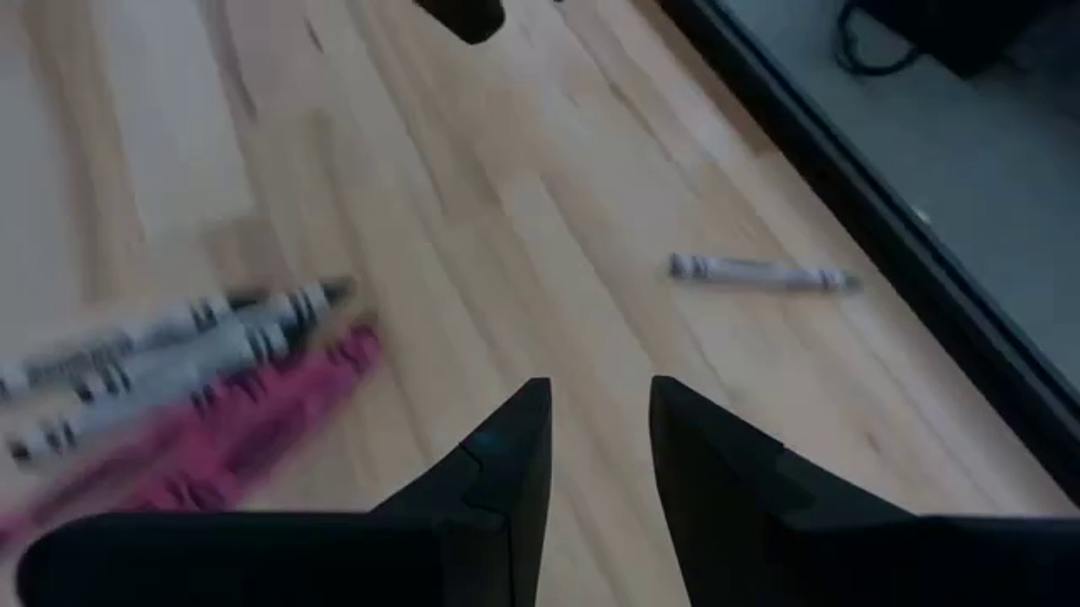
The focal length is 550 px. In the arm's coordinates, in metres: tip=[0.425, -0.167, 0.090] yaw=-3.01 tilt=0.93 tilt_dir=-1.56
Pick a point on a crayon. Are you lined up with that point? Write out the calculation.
Crayon: pixel (699, 268)
Spot straight below the gripper: (534, 503)
Offset right in the image ~ 0.072 m
Offset up in the image ~ 0.100 m
Image right, in the arm's axes = (cos(yaw), sin(yaw)) = (cos(-3.01), sin(-3.01)) = (-0.991, -0.131)
Image up, in the arm's axes = (-sin(yaw), cos(yaw)) = (0.131, -0.991)
Move = offset right * image right + offset up * image up = 0.072 * (-0.991, -0.131) + 0.100 * (0.131, -0.991) = (-0.058, -0.109) m
New position = tip + move = (0.425, -0.167) + (-0.058, -0.109) = (0.367, -0.276) m
Distance to move = sqrt((-0.058)**2 + (-0.109)**2) = 0.123 m
Lined up (within 0.02 m)? 0.123 >= 0.02, so no
